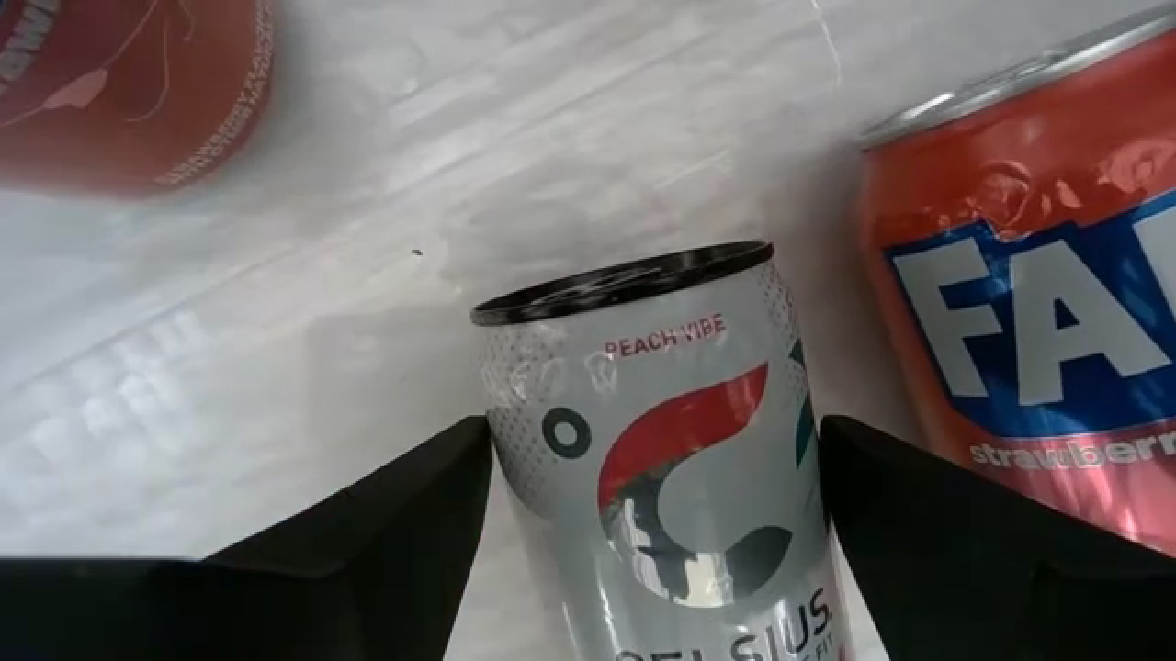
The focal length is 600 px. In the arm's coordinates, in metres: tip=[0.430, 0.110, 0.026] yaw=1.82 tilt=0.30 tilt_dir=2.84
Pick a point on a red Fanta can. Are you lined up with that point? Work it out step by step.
Red Fanta can: at (1018, 204)
Going straight down, the gripper lands at: (648, 440)
Gap right in the image ≈ 0.048 m
Gap up in the image ≈ 0.040 m
Image right, in the arm's axes = (cos(yaw), sin(yaw)) = (cos(1.82), sin(1.82)) = (-0.247, 0.969)
Image up, in the arm's axes = (-sin(yaw), cos(yaw)) = (-0.969, -0.247)
Move = gap right × image right + gap up × image up = 0.048 × (-0.247, 0.969) + 0.040 × (-0.969, -0.247) = (-0.051, 0.037) m
Target = tip + move = (0.430, 0.110) + (-0.051, 0.037) = (0.379, 0.147) m
Length of the move = √((-0.051)² + 0.037²) = 0.063 m
Lined up (within 0.02 m)? 0.063 ≥ 0.02, so no
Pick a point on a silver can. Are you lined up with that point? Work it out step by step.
Silver can: at (647, 379)
Going straight down, the gripper lands at: (648, 440)
Gap right in the image ≈ -0.007 m
Gap up in the image ≈ 0.016 m
Image right, in the arm's axes = (cos(yaw), sin(yaw)) = (cos(1.82), sin(1.82)) = (-0.247, 0.969)
Image up, in the arm's axes = (-sin(yaw), cos(yaw)) = (-0.969, -0.247)
Move = gap right × image right + gap up × image up = -0.007 × (-0.247, 0.969) + 0.016 × (-0.969, -0.247) = (-0.014, -0.011) m
Target = tip + move = (0.430, 0.110) + (-0.014, -0.011) = (0.416, 0.099) m
Length of the move = √((-0.014)² + (-0.011)²) = 0.018 m
Lined up (within 0.02 m)? 0.018 < 0.02, so yes
